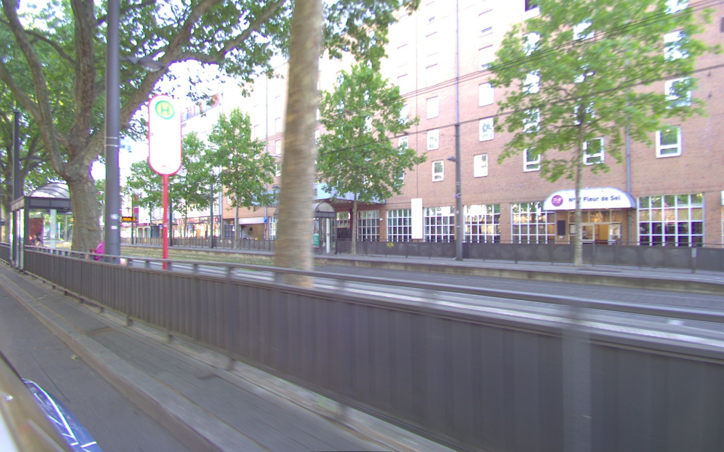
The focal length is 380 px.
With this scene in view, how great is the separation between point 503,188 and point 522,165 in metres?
2.14

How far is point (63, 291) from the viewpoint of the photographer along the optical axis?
9.03 metres

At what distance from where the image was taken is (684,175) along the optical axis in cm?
2178

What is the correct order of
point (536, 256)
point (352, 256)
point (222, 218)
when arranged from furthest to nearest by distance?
1. point (222, 218)
2. point (352, 256)
3. point (536, 256)

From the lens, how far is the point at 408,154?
21.7 meters

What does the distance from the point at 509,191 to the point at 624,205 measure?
26.5 ft

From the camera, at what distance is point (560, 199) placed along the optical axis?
2350 cm

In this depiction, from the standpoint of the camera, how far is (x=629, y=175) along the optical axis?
23.5 metres

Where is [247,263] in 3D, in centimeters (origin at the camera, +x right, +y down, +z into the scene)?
(-636, 218, 2203)

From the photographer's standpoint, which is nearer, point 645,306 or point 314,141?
point 314,141

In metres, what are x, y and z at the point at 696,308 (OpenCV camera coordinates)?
(6.85, 1.64, 7.58)

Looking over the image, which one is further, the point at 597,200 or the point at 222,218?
the point at 222,218

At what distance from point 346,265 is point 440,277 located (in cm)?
561

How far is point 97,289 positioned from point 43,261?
5438 millimetres

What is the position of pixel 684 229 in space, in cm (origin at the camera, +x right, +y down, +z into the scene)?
(2286, 36, 2621)

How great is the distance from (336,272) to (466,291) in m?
6.80

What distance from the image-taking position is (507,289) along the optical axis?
416 inches

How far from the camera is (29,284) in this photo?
10.5 meters

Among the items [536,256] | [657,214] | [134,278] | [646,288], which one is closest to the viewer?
[134,278]

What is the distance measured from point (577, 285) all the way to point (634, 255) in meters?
4.00

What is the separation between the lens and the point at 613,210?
24.3 meters

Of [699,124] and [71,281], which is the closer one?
[71,281]

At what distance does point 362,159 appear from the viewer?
2105 centimetres
